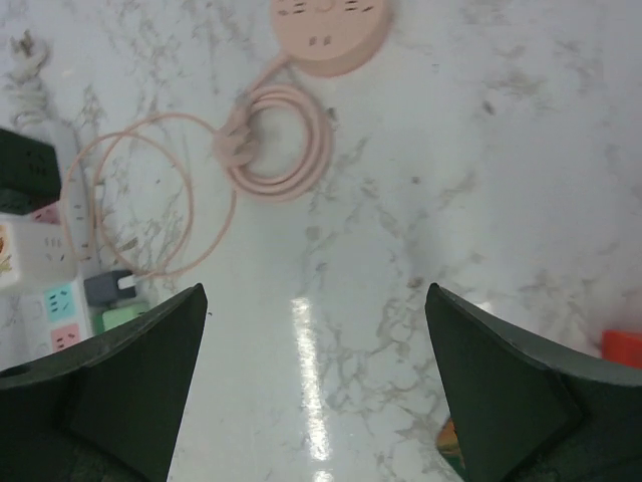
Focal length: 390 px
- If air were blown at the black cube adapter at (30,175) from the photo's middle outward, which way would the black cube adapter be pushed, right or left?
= left
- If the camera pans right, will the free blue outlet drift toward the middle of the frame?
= no
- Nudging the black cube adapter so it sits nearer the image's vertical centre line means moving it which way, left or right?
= right
